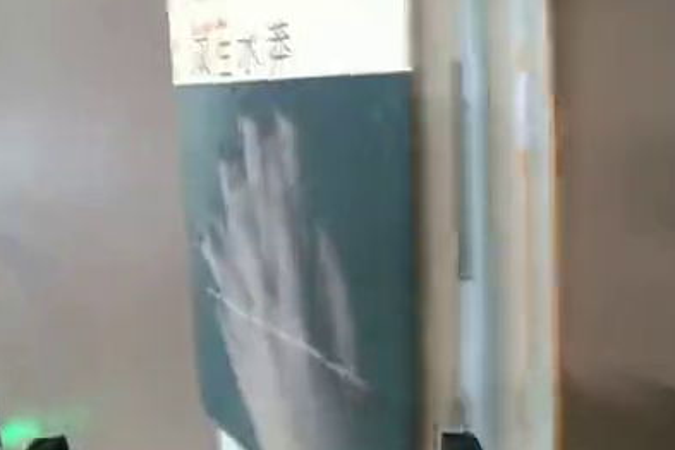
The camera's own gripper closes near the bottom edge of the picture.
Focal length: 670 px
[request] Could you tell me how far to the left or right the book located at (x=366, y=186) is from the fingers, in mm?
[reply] 28mm to the right.
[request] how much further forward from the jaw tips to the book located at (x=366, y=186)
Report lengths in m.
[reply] 0.042m.
